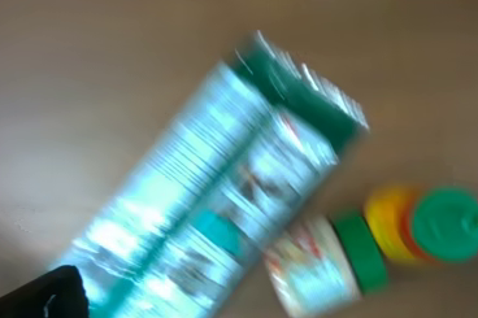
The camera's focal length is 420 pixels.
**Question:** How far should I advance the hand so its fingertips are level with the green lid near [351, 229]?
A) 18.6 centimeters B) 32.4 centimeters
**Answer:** A)

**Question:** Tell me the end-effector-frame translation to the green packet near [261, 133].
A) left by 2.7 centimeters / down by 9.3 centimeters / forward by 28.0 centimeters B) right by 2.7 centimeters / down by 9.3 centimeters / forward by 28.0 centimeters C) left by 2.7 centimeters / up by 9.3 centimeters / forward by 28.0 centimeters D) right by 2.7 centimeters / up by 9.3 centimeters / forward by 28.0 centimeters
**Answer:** A)

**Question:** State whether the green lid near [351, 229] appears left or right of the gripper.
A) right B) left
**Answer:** A)

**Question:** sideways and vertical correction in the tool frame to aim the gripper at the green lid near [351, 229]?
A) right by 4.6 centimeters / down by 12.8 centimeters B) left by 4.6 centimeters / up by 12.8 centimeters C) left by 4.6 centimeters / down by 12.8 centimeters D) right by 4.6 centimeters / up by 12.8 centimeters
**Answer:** A)

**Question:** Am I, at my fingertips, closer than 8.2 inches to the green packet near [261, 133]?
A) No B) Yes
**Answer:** A)

